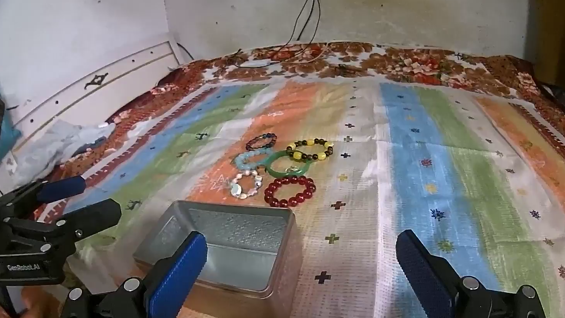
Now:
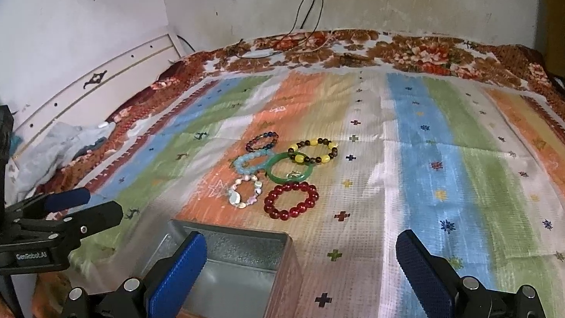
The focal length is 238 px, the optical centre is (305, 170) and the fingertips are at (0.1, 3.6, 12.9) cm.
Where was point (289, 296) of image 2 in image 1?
[291, 269]
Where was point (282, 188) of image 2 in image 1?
[281, 181]
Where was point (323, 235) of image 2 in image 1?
[321, 222]
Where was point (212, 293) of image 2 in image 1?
[214, 277]
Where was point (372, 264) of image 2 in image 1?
[368, 246]
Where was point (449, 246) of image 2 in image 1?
[440, 231]
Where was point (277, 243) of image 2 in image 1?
[280, 221]
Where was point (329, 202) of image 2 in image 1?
[326, 193]
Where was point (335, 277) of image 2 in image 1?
[333, 258]
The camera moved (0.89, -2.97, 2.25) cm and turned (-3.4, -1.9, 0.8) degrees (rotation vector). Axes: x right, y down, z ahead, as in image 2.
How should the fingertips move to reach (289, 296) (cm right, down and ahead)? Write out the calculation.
In image 1: (291, 269)
Lens distortion: too large to triangulate
Depth ≈ 17.8 cm
Right of the camera ≈ -1.3 cm
Down from the camera ≈ 10.5 cm
From the fingertips = (right, down, depth) − fingertips = (-1.3, 10.5, 17.8) − (0.1, 3.6, 12.9) = (-1.4, 6.9, 4.9) cm
Between the fingers? no
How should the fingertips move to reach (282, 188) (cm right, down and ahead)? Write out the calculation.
In image 1: (281, 181)
Lens distortion: small
With the camera's turn undone = (281, 181) rotated by (3.4, 1.9, -0.8) degrees = (289, 167)
Parallax in y = 167 − 188 = -21 px
Pixels from centre = 167 − 170 = -3 px
Depth = (focal length × move down − pixels from centre × move ahead) / parallax = (238 × (-2.97) − (-3) × 2.25) / (-21) = (-706.86 − (-6.75)) / (-21) = -700.11 / (-21) = 33.3 cm
Right of the camera = (x − centre x) × depth / focal length = (282 − 305) × 33.3 / 238 = -3.2 cm
Down from the camera = (y − centre y) × depth / focal length = (188 − 170) × 33.3 / 238 = 2.5 cm
From the fingertips = (right, down, depth) − fingertips = (-3.2, 2.5, 33.3) − (0.1, 3.6, 12.9) = (-3.3, -1.1, 20.4) cm
Between the fingers? no
